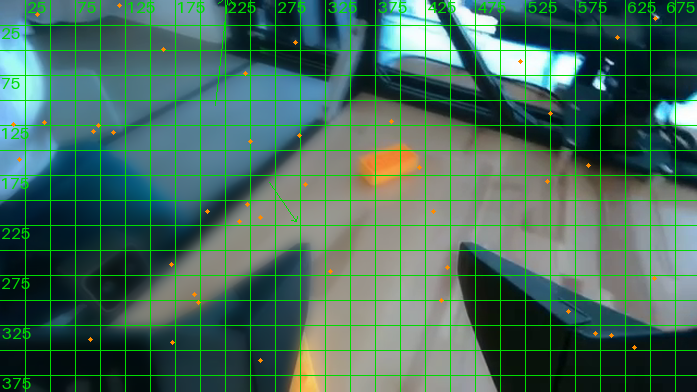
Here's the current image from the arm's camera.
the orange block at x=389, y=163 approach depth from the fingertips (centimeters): 29.1
